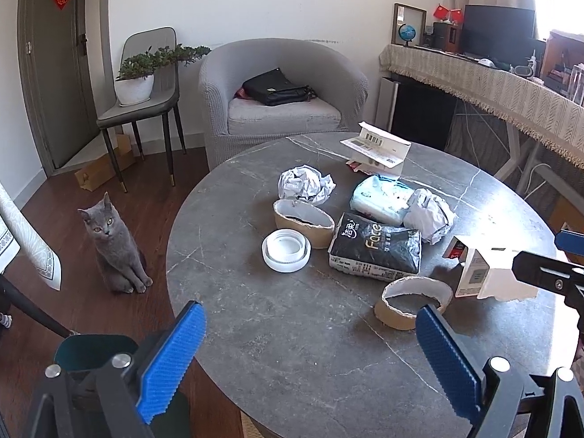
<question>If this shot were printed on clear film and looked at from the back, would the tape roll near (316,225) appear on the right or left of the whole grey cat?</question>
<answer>left</answer>
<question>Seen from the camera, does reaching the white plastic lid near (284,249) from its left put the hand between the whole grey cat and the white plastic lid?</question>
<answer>yes</answer>
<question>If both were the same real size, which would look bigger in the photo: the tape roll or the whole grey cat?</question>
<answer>the tape roll</answer>
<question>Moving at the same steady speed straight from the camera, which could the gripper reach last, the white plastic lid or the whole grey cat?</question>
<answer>the whole grey cat</answer>
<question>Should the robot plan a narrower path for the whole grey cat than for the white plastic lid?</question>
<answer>no</answer>
